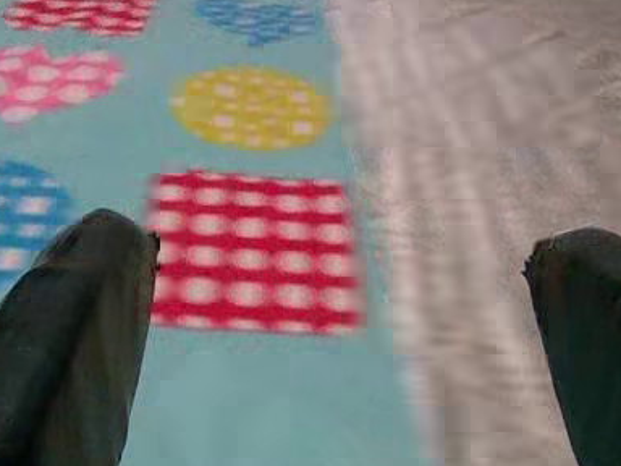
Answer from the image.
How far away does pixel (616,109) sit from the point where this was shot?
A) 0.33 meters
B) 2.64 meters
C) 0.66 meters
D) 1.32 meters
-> C
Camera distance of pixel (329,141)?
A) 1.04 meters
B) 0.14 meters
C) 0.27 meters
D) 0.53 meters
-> D
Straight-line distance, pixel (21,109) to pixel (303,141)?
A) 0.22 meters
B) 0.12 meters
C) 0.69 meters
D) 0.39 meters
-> A
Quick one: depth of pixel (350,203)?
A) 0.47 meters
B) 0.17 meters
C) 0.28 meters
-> A
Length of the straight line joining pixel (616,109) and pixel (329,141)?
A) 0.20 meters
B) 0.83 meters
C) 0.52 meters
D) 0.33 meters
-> D
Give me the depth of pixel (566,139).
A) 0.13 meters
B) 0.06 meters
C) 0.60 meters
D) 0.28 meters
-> C
